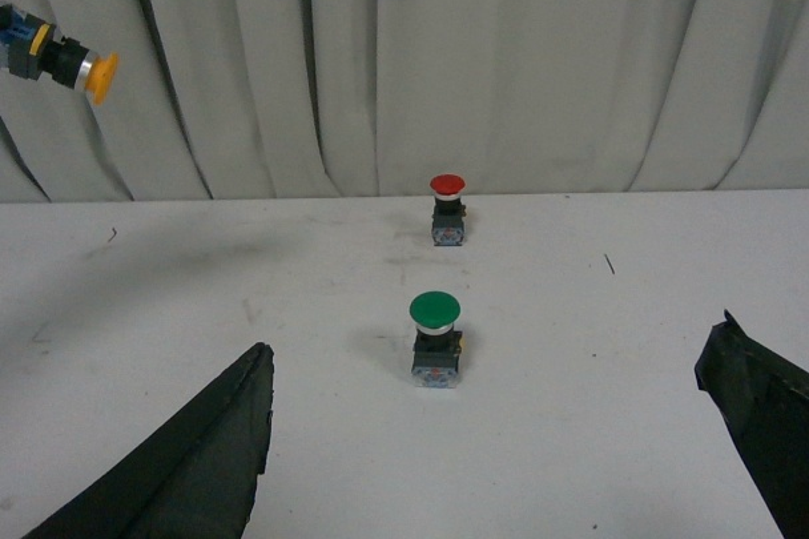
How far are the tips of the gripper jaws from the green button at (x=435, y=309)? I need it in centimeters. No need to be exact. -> I estimate 31 cm.
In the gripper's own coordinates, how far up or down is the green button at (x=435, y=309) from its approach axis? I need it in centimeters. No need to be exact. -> You'd move 19 cm down.
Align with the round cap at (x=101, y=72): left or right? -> I'm going with left.
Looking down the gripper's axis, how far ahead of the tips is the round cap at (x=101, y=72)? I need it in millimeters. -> That'd be 274 mm.
